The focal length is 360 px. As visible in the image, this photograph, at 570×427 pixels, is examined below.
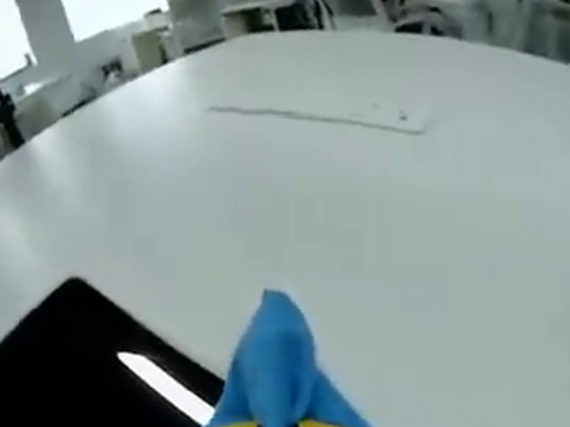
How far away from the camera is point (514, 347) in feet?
0.49

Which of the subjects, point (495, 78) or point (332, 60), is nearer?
point (495, 78)

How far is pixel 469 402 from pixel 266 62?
2.243 feet

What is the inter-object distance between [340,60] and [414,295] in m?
0.55

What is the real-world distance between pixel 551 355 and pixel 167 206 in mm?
297

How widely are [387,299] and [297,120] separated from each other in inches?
10.64

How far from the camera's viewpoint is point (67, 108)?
160.05 inches

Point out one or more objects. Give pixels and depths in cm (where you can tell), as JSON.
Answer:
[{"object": "mirror", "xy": [76, 408]}, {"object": "cleaning cloth", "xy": [278, 366], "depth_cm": 11.4}]

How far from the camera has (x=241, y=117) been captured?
0.44 meters

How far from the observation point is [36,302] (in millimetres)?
225

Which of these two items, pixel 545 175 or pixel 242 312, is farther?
pixel 545 175

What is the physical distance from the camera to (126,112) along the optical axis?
1.954ft

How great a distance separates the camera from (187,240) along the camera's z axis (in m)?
0.25

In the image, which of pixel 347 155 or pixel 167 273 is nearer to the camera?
pixel 167 273

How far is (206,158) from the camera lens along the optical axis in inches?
14.17

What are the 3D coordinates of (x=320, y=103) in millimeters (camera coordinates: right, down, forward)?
(45, -139, 442)

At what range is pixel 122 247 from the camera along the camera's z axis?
26.1 centimetres

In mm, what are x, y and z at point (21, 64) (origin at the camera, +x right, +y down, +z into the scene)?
(-3274, -2064, 3456)
